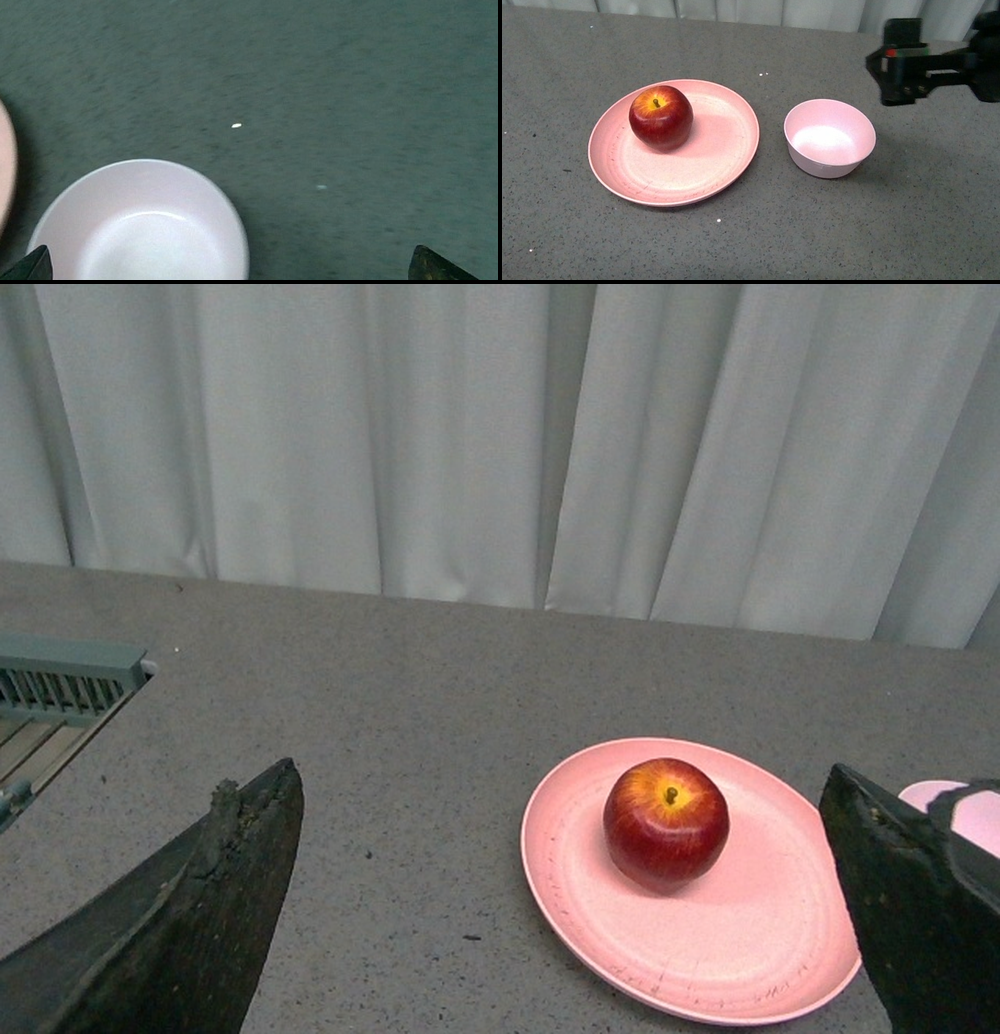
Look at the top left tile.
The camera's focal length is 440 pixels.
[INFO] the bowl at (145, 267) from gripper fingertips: 181 millimeters
